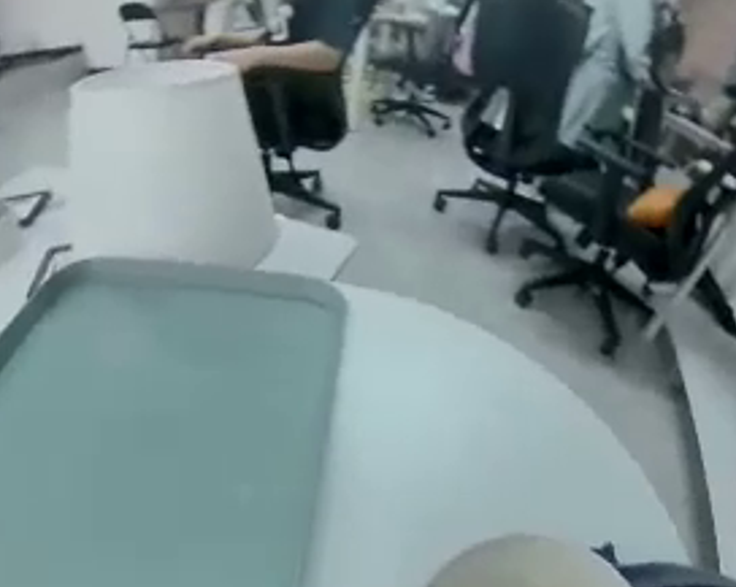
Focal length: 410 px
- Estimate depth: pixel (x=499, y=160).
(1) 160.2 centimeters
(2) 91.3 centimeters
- 1
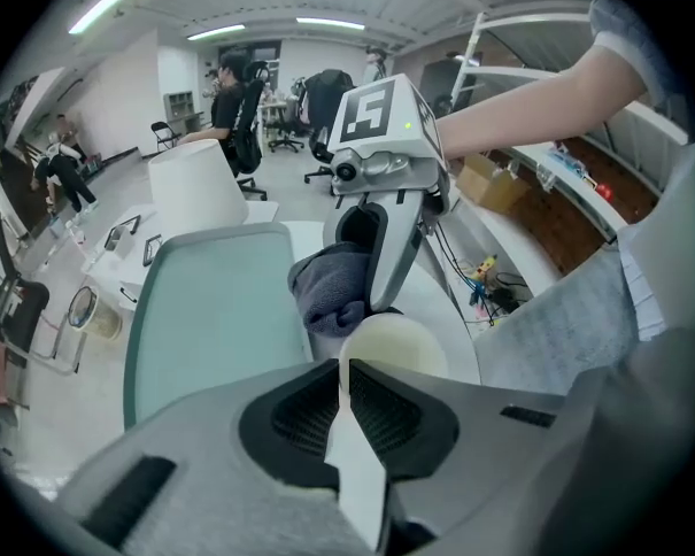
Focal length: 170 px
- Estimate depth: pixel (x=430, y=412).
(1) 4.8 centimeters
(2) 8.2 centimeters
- 1
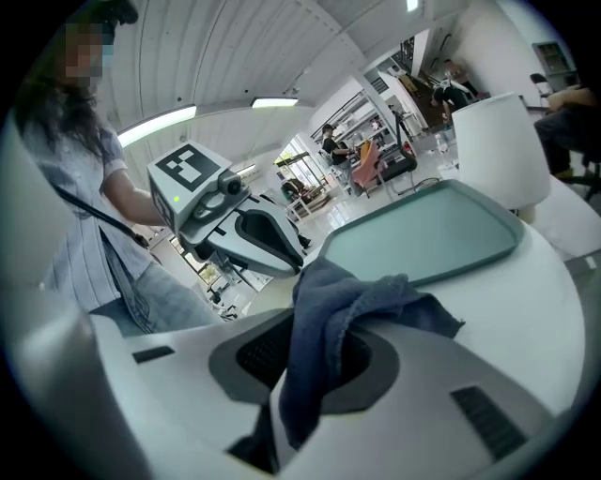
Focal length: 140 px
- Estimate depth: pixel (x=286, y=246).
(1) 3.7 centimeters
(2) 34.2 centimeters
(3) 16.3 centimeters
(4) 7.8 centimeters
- 3
